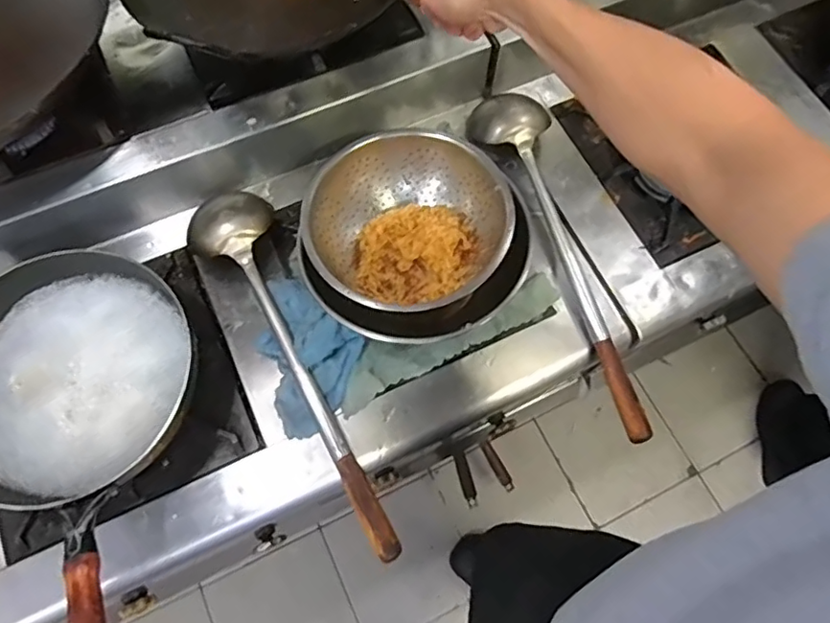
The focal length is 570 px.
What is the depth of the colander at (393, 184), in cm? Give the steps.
Endpoints: (299, 221), (516, 221)
Actual span ≈ 26.8 cm
Apparent span = 516 − 299 = 217 px
Depth = focal length × actual span ÷ apparent span = 570 × 26.8 ÷ 217 = 70.4 cm
